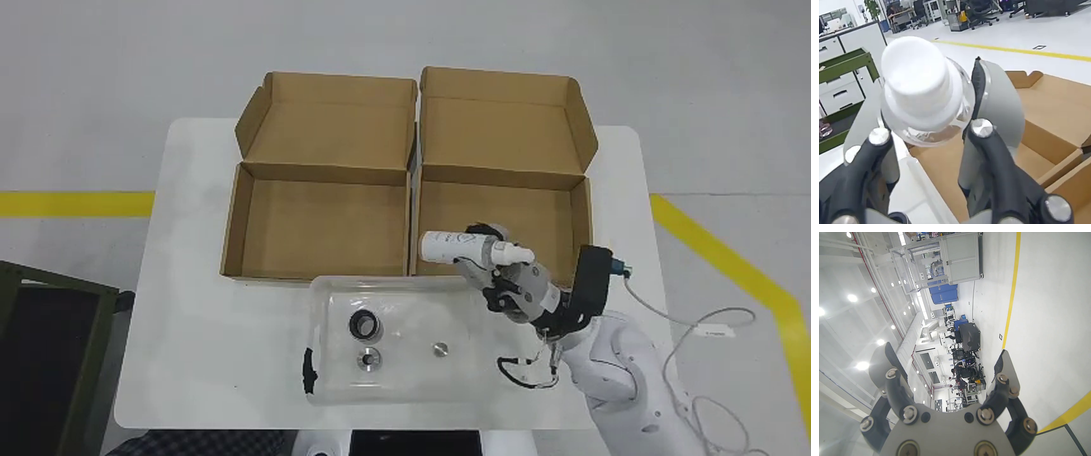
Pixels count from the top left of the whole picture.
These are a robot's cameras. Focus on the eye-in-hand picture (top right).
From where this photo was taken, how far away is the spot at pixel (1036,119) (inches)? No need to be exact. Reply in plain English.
In camera coordinates, the spot at pixel (1036,119) has a depth of 17 inches.
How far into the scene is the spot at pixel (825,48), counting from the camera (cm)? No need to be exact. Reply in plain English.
The distance from the camera to the spot at pixel (825,48) is 153 centimeters.
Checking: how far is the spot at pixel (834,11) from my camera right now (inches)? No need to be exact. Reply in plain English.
Measured from the camera, the spot at pixel (834,11) is 219 inches away.
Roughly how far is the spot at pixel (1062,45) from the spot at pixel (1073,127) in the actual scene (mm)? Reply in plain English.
The estimated distance from the spot at pixel (1073,127) to the spot at pixel (1062,45) is 2440 millimeters.
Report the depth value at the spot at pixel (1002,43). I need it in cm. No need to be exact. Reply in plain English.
The spot at pixel (1002,43) sits 320 centimeters from the camera.
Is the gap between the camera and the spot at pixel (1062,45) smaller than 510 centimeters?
Yes
